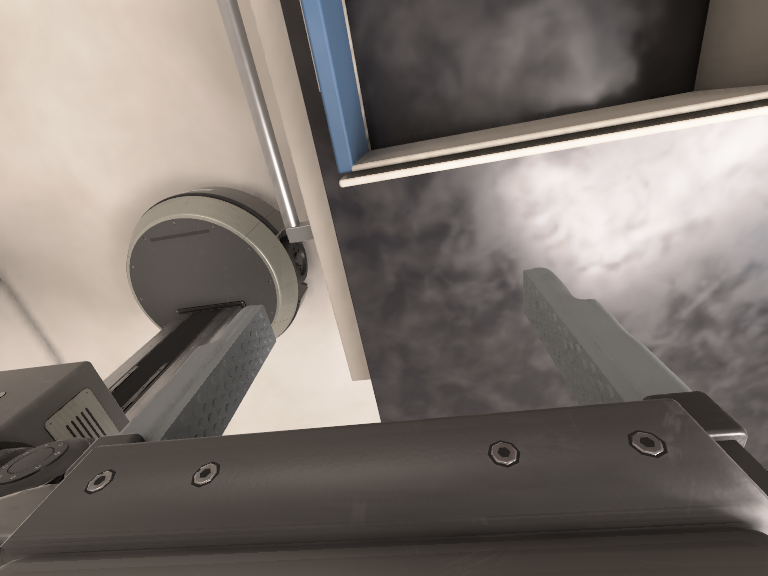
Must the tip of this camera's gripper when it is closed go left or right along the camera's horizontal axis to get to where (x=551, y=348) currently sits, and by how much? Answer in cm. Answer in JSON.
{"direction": "right", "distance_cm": 5.3}

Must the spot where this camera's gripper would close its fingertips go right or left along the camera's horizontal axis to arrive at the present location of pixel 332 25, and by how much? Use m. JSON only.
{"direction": "left", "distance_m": 0.035}

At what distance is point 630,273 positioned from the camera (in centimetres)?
36.5

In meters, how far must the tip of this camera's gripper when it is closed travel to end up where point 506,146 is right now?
0.149

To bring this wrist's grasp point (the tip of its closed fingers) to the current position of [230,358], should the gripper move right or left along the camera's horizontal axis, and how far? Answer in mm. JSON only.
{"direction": "left", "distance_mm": 58}

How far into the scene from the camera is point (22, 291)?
4.705ft

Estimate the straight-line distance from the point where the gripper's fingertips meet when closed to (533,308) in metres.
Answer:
0.057

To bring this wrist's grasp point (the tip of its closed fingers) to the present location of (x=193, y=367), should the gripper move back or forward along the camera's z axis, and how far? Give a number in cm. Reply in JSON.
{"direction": "back", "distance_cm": 3.6}

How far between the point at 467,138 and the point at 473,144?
45mm

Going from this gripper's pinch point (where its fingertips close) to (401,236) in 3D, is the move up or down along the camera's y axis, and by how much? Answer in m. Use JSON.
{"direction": "up", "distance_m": 0.062}

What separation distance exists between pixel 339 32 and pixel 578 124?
0.548 feet

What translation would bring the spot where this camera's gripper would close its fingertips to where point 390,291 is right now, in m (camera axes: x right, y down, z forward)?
(0.004, -0.005, 0.237)

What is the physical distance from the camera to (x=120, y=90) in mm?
1087

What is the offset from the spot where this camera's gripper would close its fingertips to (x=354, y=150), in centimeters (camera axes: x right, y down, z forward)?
(-2.3, -10.1, 8.3)

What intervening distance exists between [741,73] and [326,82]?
0.286 meters

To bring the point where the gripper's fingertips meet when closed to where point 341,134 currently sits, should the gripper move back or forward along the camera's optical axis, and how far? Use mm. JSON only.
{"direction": "forward", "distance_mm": 63}

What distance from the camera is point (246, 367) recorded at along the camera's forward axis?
133 mm

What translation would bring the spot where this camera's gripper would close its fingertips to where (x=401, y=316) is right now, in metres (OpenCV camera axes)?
(0.017, 0.024, 0.251)

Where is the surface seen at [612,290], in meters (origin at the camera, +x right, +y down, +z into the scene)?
(0.244, 0.003, 0.375)

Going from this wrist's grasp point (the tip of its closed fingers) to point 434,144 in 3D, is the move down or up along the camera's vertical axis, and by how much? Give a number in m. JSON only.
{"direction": "up", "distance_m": 0.114}
